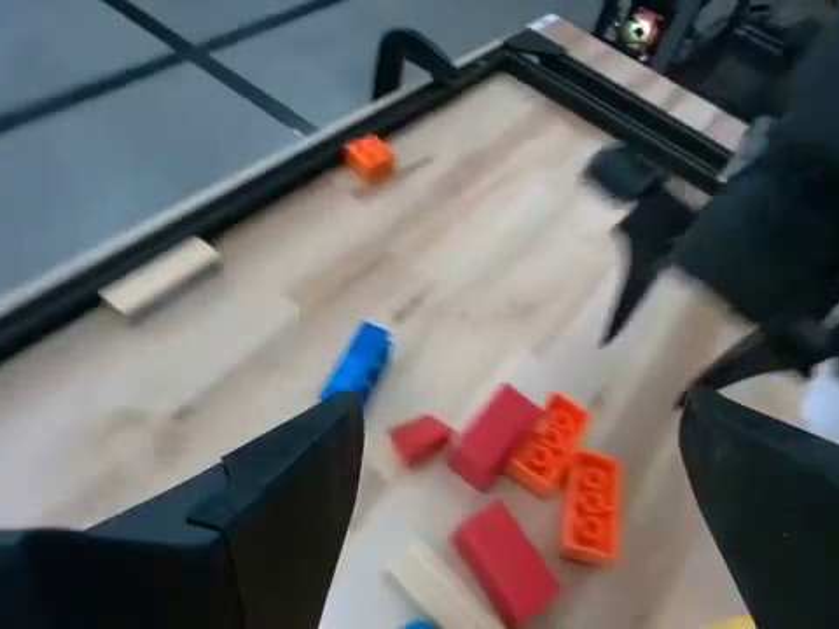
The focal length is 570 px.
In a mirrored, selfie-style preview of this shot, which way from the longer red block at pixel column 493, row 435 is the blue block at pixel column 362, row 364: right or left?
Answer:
right
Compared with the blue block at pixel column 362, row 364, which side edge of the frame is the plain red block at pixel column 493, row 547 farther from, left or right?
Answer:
left
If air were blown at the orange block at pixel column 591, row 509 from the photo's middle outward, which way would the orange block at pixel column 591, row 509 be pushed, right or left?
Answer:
right
